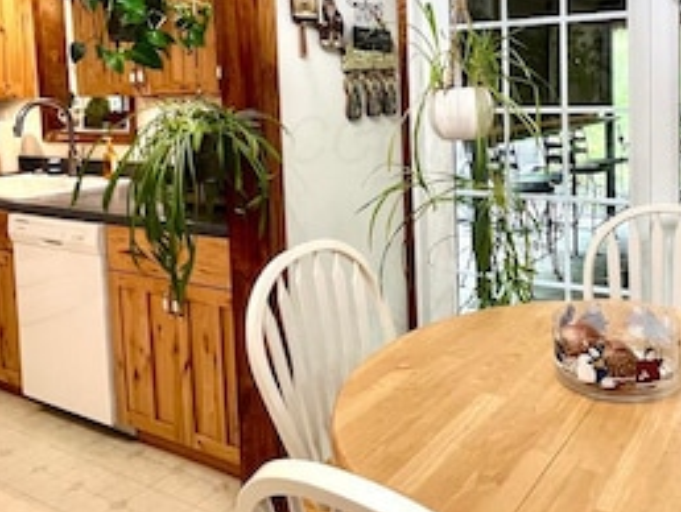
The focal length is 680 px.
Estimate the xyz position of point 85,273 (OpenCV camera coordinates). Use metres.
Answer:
(-0.93, 0.03, 2.83)

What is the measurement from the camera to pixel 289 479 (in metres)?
0.75

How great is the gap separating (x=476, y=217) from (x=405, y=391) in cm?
101

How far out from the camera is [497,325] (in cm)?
164

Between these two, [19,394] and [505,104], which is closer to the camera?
[505,104]

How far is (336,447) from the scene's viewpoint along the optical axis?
1199 mm

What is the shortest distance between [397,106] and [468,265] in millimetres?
678

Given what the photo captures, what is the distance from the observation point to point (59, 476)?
9.30 feet

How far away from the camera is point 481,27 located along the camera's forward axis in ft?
7.81

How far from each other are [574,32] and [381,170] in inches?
34.4

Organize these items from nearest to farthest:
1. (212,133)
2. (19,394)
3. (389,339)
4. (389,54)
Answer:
(389,339)
(212,133)
(389,54)
(19,394)

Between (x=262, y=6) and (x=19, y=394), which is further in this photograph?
(x=19, y=394)

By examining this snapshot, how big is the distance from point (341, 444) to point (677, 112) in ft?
5.08

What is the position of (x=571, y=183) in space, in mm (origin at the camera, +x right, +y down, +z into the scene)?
(839, -264, 2343)

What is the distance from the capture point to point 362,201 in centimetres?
251

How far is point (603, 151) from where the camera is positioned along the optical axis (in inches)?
88.1

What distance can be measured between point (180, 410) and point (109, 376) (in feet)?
1.18

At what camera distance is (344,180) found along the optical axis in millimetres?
2424

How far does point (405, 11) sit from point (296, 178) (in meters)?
0.82

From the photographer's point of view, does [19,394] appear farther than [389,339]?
Yes

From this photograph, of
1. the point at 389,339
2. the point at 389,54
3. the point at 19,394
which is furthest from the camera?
the point at 19,394

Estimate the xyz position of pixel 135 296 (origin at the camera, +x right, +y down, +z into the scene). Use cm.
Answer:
(-72, 12, 272)

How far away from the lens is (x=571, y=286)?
2.44m
